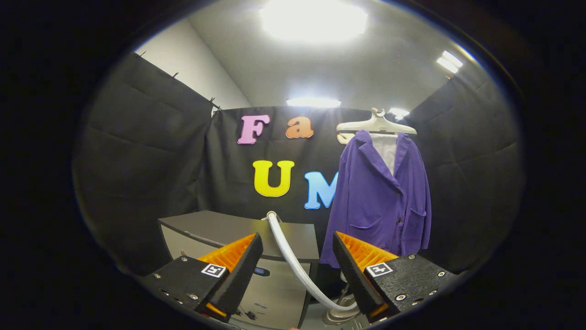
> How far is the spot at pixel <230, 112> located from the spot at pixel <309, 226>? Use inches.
52.6 in
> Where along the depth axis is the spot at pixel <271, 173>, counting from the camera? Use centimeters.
118.8 cm
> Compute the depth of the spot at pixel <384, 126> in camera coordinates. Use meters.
0.582 m
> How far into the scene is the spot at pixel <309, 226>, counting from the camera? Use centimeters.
57.5 cm
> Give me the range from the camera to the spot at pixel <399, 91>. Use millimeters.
2208 mm
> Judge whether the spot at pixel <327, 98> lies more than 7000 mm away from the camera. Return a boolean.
false
